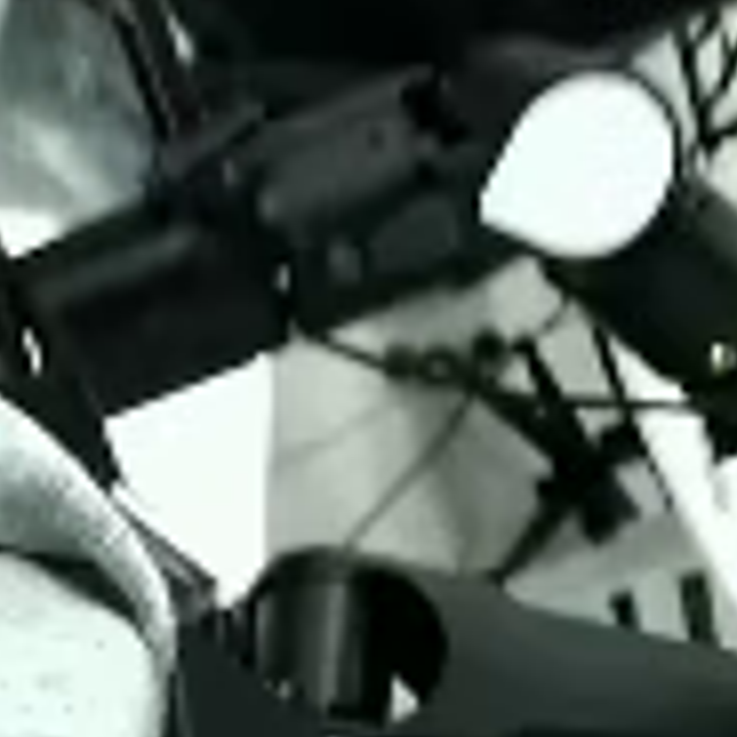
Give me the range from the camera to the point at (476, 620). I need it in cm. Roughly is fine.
69 cm

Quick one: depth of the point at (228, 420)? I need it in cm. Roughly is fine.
101 cm

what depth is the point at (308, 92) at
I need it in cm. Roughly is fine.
169 cm

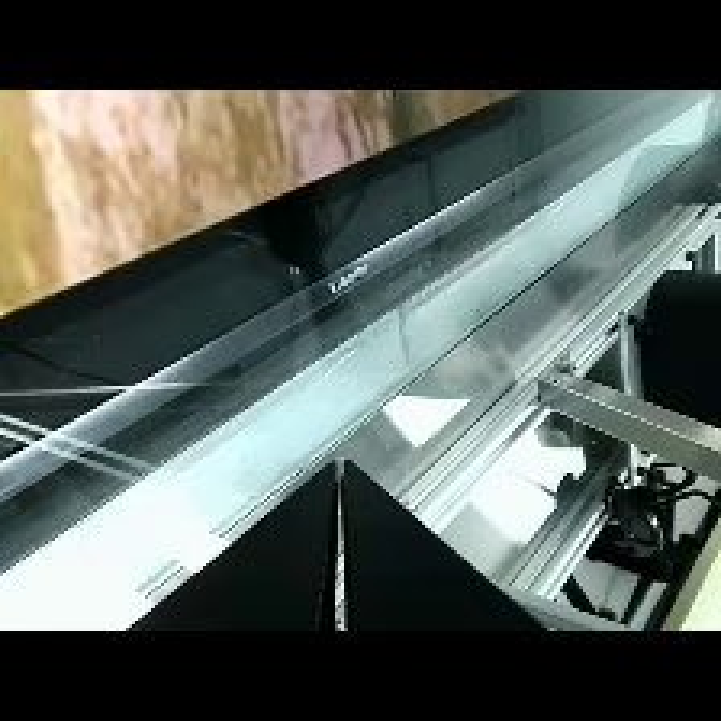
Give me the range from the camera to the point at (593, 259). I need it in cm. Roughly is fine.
55 cm

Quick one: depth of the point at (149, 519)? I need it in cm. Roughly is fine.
28 cm

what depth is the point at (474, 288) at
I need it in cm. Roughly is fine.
42 cm

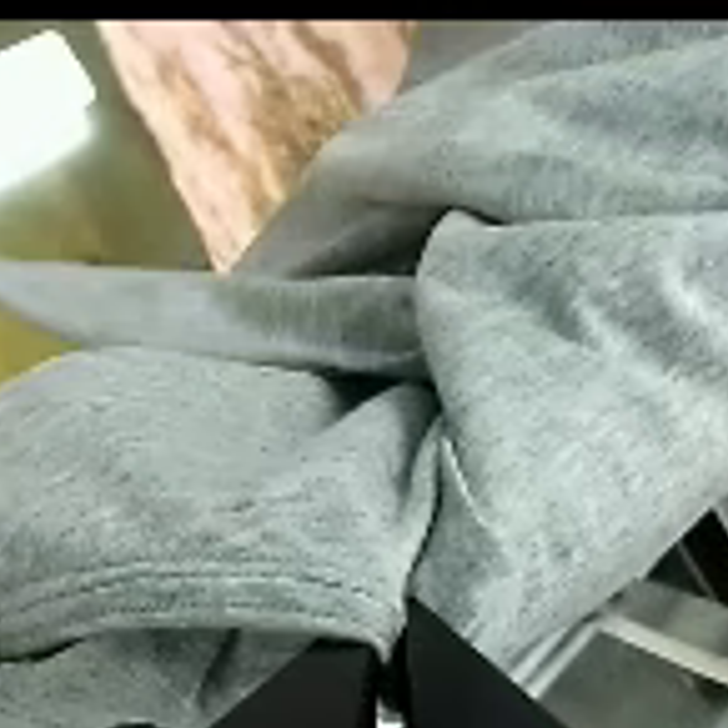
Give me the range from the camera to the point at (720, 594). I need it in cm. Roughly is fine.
67 cm

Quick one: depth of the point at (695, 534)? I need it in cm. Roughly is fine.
67 cm

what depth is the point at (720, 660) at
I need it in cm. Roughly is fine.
49 cm

